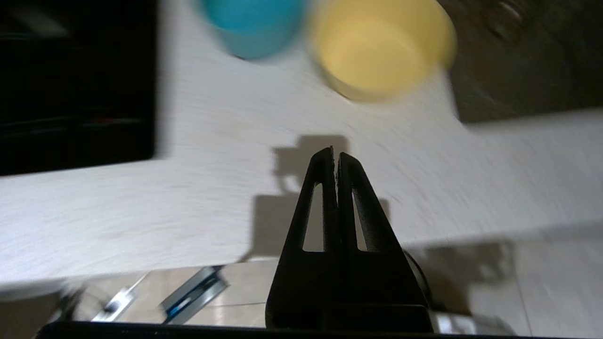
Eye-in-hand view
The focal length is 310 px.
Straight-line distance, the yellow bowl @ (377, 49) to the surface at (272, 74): eleven centimetres.
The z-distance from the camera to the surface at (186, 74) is thirty-two centimetres.
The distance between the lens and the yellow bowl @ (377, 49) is thirty-one centimetres.
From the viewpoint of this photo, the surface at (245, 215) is twenty-nine centimetres away.
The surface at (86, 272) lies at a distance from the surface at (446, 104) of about thirty-eight centimetres.
